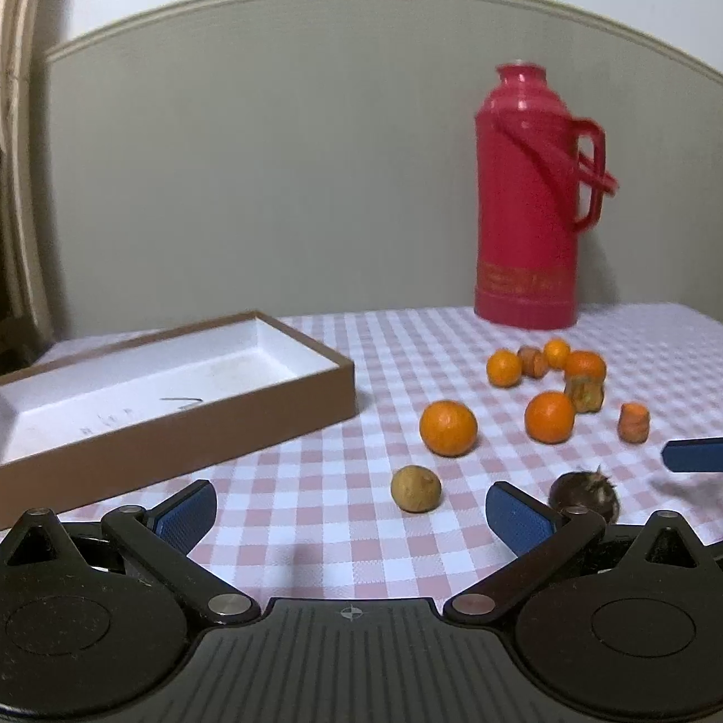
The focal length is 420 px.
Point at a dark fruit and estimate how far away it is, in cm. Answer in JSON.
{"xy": [591, 490], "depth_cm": 18.8}
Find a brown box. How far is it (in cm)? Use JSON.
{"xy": [130, 437], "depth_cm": 23.3}
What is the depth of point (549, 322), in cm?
49.8
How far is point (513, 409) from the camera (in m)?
0.326
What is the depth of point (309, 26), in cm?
45.5
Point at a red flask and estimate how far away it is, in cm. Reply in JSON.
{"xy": [533, 167], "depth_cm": 42.0}
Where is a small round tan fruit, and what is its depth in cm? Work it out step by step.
Position in the image: (415, 488)
Edges: (390, 488), (441, 488)
Span in pixels = 441 - 390 = 51 px
Real span: about 2.8 cm
Depth = focal length * real span / span in pixels = 420 * 2.8 / 51 = 23.1 cm
